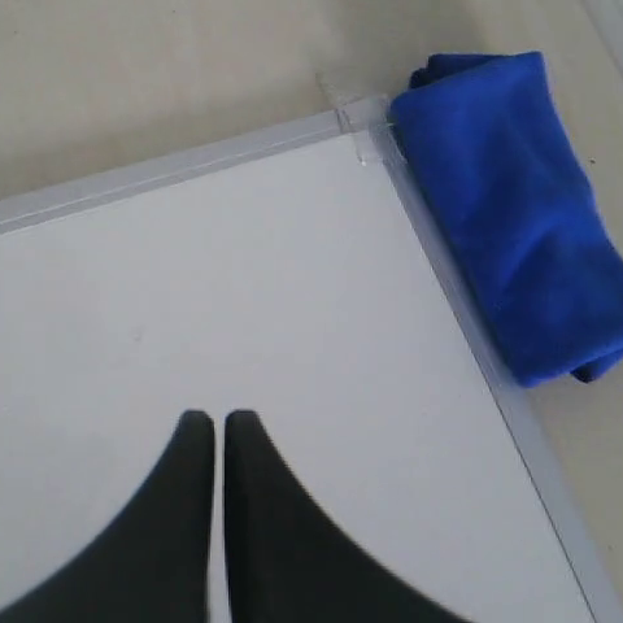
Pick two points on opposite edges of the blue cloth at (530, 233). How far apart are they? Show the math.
Actual span ~ 16.1 cm
Edges: (450, 55), (596, 377)
Apparent span = sqrt((596 - 450)**2 + (377 - 55)**2) = 354 px
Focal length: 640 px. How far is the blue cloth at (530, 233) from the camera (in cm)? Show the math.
Depth = focal length * actual span / apparent span = 640 * 16.1 / 354 = 29.1 cm
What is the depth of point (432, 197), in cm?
30.2
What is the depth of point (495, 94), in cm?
30.0
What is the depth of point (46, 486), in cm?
23.6
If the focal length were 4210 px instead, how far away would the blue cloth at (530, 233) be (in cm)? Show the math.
Depth = focal length * actual span / apparent span = 4210 * 16.1 / 354 = 191.5 cm
